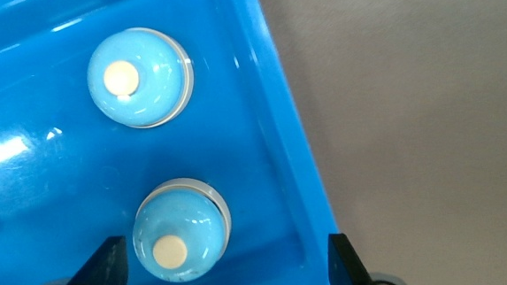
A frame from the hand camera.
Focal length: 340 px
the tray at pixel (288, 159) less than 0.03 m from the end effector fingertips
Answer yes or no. No.
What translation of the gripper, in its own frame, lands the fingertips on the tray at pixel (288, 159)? Right by 0.034 m / up by 0.029 m / forward by 0.046 m.
